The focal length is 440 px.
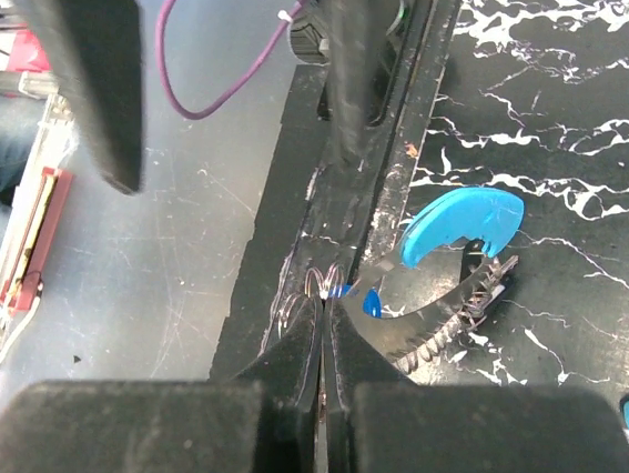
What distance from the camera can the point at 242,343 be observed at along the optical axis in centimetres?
42.9

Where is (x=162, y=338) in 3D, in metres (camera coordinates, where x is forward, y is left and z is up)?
(0.485, 0.169, -0.113)

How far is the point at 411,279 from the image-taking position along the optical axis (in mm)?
359

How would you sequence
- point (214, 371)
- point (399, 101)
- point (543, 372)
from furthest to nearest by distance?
point (214, 371) → point (399, 101) → point (543, 372)

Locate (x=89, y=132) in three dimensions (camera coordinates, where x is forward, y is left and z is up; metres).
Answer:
(0.110, 0.056, 0.026)

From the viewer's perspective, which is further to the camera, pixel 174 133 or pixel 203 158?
pixel 174 133

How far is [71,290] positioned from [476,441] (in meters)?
0.65

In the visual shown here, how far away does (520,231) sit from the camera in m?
0.32

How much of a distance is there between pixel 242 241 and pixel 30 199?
1.392 feet

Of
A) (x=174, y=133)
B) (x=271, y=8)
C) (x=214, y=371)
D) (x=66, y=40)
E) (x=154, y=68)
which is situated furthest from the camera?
(x=154, y=68)

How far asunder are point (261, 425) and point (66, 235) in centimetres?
66.6

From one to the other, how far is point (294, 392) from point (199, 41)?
22.00 inches

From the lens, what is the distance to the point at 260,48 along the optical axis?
48.9 cm

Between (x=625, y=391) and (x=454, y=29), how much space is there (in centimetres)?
31.2

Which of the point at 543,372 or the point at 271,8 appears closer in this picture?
the point at 543,372

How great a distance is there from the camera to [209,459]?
0.03 m

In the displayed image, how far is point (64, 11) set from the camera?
10.0 cm

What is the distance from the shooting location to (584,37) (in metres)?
0.33

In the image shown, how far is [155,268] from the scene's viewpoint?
1.671 feet

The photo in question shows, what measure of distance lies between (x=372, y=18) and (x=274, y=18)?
0.44 meters

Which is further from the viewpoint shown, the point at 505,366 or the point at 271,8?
the point at 271,8

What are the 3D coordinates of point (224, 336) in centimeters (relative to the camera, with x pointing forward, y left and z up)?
(44.2, 9.1, -10.2)

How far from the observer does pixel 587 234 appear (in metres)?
0.30
